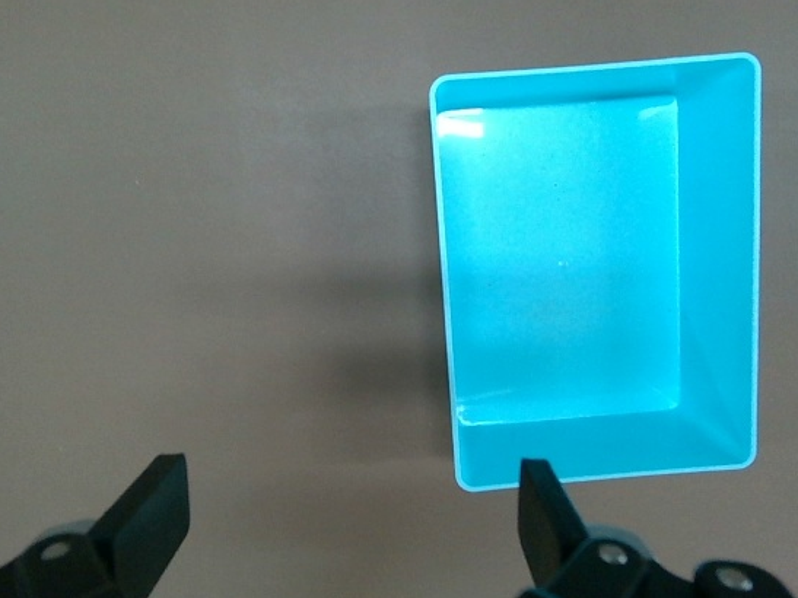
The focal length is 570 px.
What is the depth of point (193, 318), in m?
0.526
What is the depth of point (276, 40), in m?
0.497
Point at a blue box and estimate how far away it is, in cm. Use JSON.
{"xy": [598, 185], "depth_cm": 51.5}
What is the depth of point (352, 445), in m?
0.541
